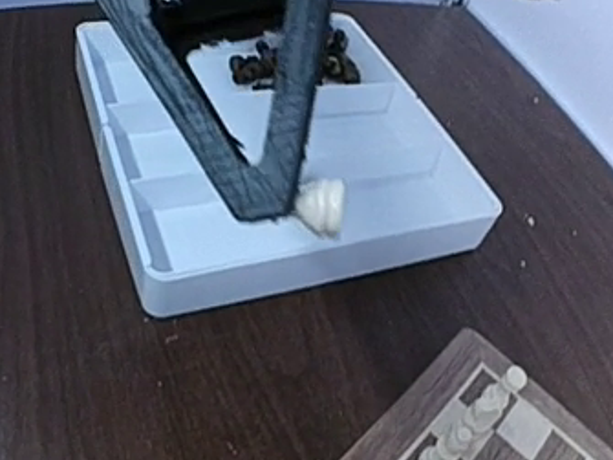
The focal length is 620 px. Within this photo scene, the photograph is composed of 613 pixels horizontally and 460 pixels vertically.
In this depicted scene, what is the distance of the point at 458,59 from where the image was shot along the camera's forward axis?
68.7 cm

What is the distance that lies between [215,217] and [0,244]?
14.7 centimetres

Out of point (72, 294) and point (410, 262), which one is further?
point (410, 262)

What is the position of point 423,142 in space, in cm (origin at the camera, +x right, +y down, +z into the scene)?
(10.0, -7.4, 52.0)

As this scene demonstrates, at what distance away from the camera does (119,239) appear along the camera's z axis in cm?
39.8

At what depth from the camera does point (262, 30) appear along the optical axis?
17.9 cm

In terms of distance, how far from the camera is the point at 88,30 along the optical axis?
1.574 ft

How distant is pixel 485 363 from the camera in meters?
0.375

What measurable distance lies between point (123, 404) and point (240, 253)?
132 mm

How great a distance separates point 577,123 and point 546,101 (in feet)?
0.152

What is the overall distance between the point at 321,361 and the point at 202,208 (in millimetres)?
137

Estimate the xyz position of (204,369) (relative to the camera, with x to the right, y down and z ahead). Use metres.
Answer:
(-0.059, 0.081, 0.352)

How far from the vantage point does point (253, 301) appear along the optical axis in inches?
15.44

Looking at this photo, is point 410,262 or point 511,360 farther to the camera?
point 410,262

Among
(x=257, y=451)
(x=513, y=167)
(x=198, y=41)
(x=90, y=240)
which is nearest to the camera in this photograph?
(x=198, y=41)

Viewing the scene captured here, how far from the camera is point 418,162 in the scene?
514mm

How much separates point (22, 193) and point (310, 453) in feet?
0.851

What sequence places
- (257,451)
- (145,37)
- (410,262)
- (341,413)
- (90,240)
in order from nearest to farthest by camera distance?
(145,37), (257,451), (341,413), (90,240), (410,262)

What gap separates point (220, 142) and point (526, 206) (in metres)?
0.432

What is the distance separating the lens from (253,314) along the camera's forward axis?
15.24 inches

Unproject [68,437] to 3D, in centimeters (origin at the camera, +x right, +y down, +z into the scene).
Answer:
(-12.5, 11.1, 30.1)

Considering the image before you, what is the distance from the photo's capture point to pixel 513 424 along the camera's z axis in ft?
1.146

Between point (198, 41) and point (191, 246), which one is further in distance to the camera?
point (191, 246)
